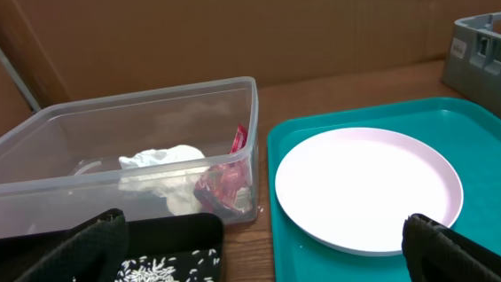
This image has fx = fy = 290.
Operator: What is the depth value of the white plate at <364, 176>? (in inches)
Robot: About 13.1 in.
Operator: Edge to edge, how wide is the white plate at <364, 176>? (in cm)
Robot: About 18.0 cm.
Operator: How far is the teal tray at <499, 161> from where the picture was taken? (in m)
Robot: About 0.325 m.
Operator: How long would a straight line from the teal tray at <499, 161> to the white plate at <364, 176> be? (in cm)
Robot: About 15.4 cm.
